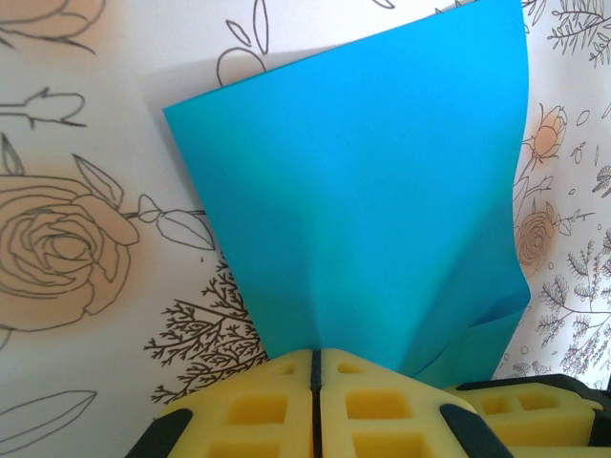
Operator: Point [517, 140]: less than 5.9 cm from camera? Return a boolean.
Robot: False
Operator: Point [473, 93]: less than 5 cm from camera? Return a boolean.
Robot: False
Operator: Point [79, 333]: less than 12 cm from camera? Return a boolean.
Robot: True
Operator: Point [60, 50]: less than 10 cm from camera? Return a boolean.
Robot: True
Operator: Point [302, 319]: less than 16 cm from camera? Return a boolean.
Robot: True
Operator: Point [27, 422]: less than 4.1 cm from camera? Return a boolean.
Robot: False
